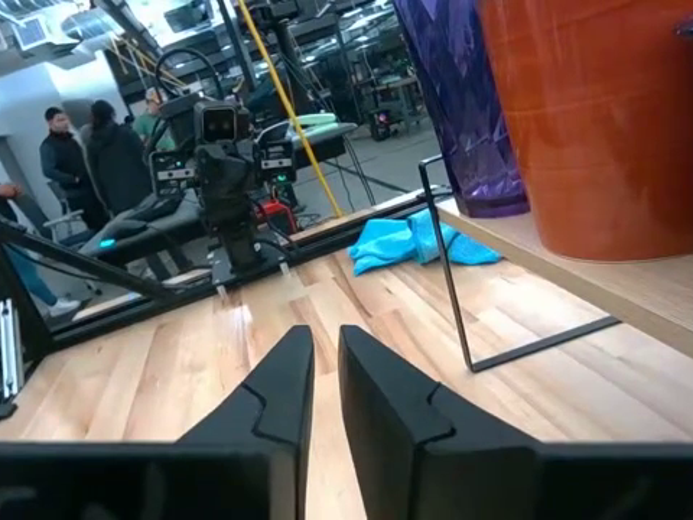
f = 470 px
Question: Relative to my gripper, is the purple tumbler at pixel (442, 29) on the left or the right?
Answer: right

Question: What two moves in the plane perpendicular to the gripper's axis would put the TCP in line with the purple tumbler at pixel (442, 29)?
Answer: 7.4cm right / 8.5cm up

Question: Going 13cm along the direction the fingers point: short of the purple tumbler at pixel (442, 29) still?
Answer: yes

